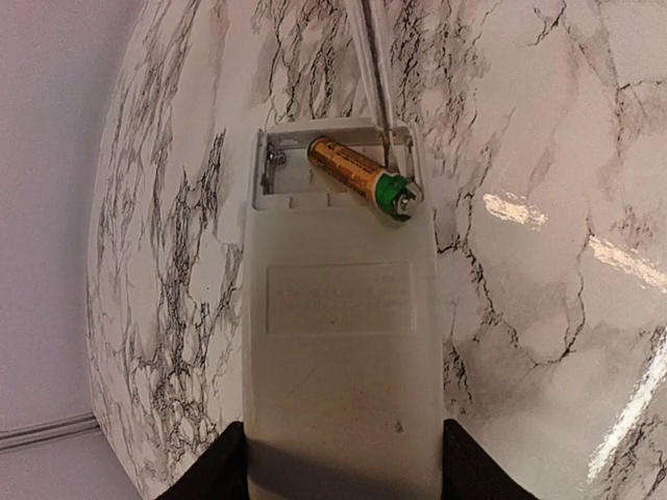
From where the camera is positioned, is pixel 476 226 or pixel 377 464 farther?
pixel 476 226

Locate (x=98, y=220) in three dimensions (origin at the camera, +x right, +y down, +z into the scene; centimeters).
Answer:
(-32.9, -5.1, 40.1)

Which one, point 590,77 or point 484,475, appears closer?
point 484,475

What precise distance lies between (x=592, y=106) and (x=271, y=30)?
192 mm

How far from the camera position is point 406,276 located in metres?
0.09

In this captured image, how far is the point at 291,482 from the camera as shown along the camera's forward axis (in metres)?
0.08

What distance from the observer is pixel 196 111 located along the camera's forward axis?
0.24 m

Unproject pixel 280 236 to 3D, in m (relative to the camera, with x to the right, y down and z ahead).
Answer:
(-0.016, -0.006, 0.095)

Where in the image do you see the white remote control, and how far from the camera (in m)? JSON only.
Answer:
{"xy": [339, 345], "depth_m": 0.086}

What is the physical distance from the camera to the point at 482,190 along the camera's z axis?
12.8 cm

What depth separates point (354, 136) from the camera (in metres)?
0.11

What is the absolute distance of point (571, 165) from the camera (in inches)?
4.21

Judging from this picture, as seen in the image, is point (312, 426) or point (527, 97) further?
point (527, 97)

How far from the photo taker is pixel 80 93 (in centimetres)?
37.4

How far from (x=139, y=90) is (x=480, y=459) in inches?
17.15

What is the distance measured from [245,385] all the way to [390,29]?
0.17 metres

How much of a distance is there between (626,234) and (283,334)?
120mm

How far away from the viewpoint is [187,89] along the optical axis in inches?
10.04
